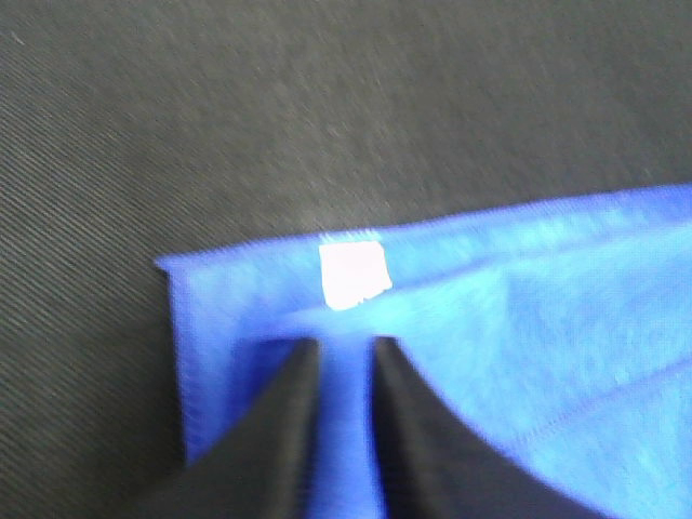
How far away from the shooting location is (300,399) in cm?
8.9

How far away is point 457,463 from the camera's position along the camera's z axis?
0.234 ft

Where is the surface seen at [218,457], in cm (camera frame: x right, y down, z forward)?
(-1.7, 3.0, 7.2)

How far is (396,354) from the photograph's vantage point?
4.20 inches

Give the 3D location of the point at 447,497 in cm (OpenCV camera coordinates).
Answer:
(1.2, 3.0, 6.2)

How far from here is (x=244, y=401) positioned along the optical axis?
0.149 metres

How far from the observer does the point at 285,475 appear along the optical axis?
2.70 inches

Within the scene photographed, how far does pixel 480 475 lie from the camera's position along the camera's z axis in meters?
0.068

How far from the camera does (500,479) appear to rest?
67 millimetres

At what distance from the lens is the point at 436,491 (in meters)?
0.064

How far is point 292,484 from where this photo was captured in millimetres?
68
